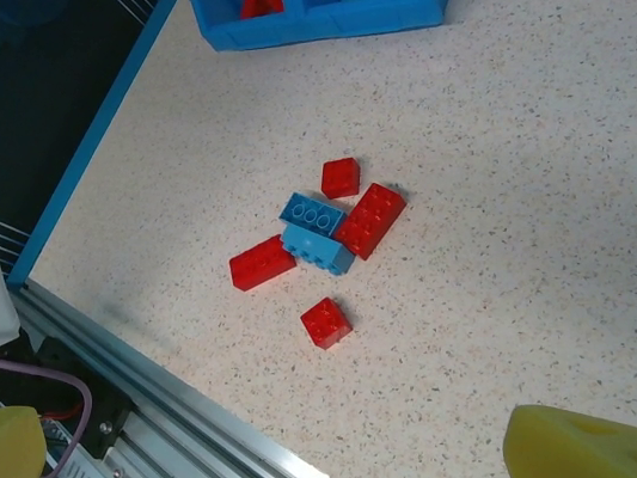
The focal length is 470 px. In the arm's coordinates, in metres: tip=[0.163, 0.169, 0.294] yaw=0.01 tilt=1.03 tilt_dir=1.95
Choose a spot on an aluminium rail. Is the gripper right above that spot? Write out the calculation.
Aluminium rail: pixel (193, 406)
Where the gripper would land: (496, 469)
Offset right in the image ≈ -0.269 m
Offset up in the image ≈ 0.065 m
Image right, in the arm's axes = (cos(yaw), sin(yaw)) = (cos(0.01), sin(0.01)) = (1.000, 0.010)
Image up, in the arm's axes = (-sin(yaw), cos(yaw)) = (-0.010, 1.000)
Move = offset right × image right + offset up × image up = -0.269 × (1.000, 0.010) + 0.065 × (-0.010, 1.000) = (-0.270, 0.062) m
Goal = tip + move = (0.163, 0.169) + (-0.270, 0.062) = (-0.107, 0.231) m
Distance to move = √((-0.270)² + 0.062²) = 0.277 m
Lined up (within 0.02 m)? 0.277 ≥ 0.02, so no
